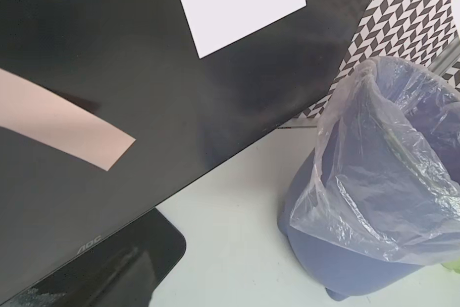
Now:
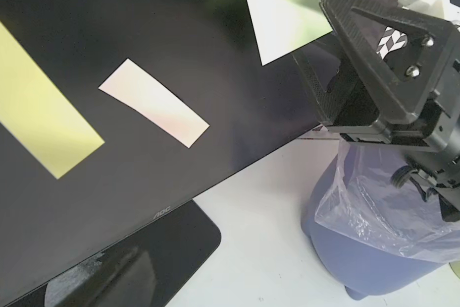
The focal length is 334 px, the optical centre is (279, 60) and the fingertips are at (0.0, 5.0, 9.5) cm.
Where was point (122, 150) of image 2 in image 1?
out of view
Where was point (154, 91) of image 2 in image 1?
[29, 96]
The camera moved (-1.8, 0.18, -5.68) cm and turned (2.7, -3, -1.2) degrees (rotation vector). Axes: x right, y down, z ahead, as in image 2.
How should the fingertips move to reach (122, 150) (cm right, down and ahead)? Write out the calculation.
In image 1: out of view, so can't triangulate
Depth by eye ≈ 20.2 cm
Right of the camera ≈ -9.6 cm
Down from the camera ≈ 5.1 cm
Offset = (right, down, depth) − fingertips = (-9.6, 5.1, 20.2) − (0.0, 5.0, 9.5) = (-9.6, 0.1, 10.7) cm
Between the fingers? no
